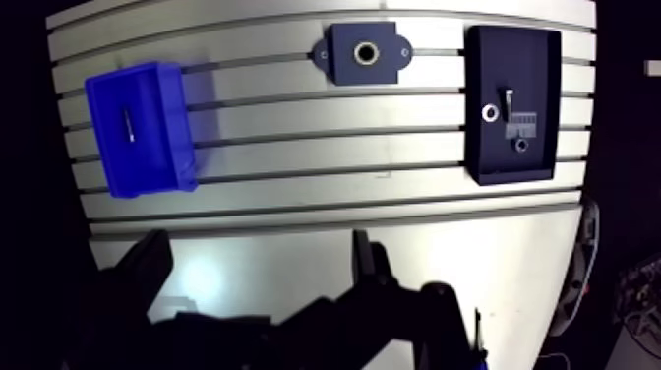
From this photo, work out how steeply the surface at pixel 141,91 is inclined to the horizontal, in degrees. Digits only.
3
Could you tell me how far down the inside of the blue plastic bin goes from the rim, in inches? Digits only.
2.9
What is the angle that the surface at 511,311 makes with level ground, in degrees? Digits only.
0
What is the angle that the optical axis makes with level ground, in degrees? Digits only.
70
